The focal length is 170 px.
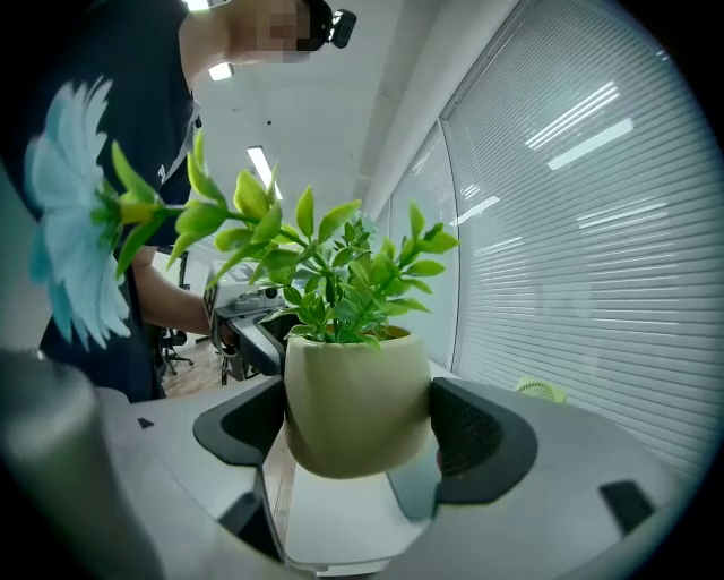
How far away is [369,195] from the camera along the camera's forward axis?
8.016 feet

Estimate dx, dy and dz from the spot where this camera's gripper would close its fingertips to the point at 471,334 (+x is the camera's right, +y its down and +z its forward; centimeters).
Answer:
(42.9, 11.5, 48.5)

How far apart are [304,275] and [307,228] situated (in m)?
0.03

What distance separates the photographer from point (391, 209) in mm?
1508

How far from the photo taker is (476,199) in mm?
541

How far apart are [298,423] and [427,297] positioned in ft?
3.03

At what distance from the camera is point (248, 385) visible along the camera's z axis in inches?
2.96

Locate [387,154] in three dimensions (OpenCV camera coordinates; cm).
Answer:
(27.2, -153.8, 160.0)

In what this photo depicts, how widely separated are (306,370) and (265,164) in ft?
7.60

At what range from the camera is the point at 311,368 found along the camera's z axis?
0.08 metres

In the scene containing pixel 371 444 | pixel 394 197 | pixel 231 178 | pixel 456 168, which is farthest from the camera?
pixel 231 178

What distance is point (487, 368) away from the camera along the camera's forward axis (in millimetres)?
498

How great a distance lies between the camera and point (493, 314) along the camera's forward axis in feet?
1.62

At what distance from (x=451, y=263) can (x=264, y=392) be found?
79.6 cm

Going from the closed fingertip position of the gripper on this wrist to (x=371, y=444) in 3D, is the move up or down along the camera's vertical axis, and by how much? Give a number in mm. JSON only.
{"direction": "down", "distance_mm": 28}

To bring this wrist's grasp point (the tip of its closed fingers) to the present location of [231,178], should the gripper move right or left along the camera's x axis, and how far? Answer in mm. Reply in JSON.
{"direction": "left", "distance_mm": 1985}

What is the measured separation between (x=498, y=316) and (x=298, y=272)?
621mm

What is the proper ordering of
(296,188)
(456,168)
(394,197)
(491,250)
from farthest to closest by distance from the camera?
(296,188)
(394,197)
(456,168)
(491,250)

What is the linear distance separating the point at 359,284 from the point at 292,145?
2.79m

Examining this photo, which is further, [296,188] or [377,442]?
[296,188]

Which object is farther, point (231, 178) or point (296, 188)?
point (296, 188)

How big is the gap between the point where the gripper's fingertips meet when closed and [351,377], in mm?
36

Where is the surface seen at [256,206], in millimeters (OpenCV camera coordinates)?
(-58, -46, 79)

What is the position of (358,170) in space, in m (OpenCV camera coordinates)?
(-0.079, -1.870, 2.305)

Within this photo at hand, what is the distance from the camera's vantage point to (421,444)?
8.1cm

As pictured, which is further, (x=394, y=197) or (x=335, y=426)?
(x=394, y=197)

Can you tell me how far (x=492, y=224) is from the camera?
1.585 ft
